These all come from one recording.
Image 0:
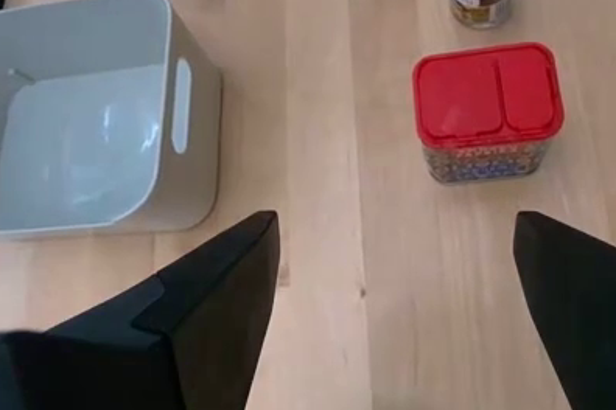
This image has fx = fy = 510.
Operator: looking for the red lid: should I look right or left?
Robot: Right
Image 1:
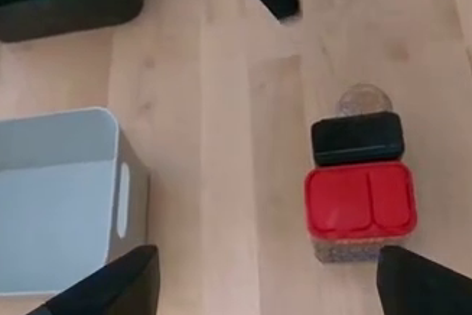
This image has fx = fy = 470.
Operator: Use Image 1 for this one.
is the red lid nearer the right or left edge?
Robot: Right
